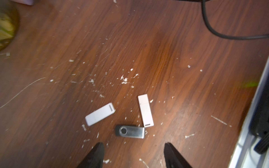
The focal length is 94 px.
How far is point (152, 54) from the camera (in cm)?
20.3
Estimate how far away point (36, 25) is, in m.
0.231
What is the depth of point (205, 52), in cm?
19.8
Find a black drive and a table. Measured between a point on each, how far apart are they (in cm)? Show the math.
Black drive: at (131, 131), depth ≈ 17.2 cm
Table: at (174, 43), depth ≈ 20.5 cm
Gap across the image ≈ 19.0 cm
Depth gap = 20.5 - 17.2 = 3.3 cm
Total distance = √(gap across the image² + depth gap²) = √(19.0² + 3.3²) = 19.3 cm
